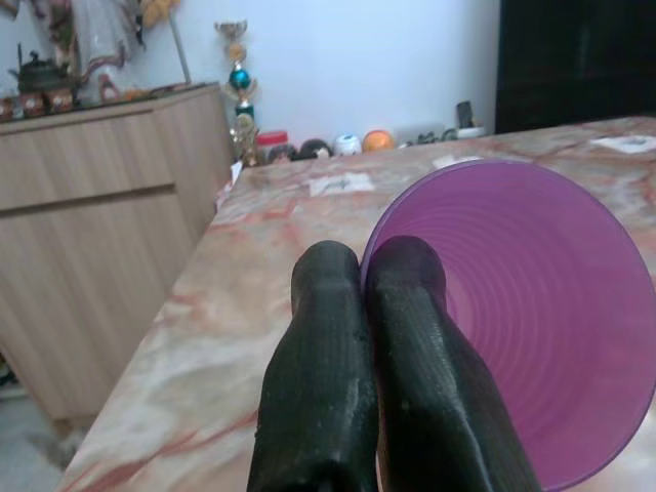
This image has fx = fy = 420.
(1) How far does the camera sit from the surface at (160, 326)? Answer in a sentence.
Solution: I'd estimate 37.7 cm.
(2) From this vantage point, how far off is the surface at (77, 150)? Answer in a sentence.
Solution: The surface at (77, 150) sits about 84.1 cm away.
(3) What is the distance between the camera and the surface at (638, 119)? Tell me briefly.
Solution: Estimated at 87.0 cm.
(4) How far is the surface at (256, 379) located from the surface at (63, 135)? Tell me briefly.
Solution: 79.2 cm
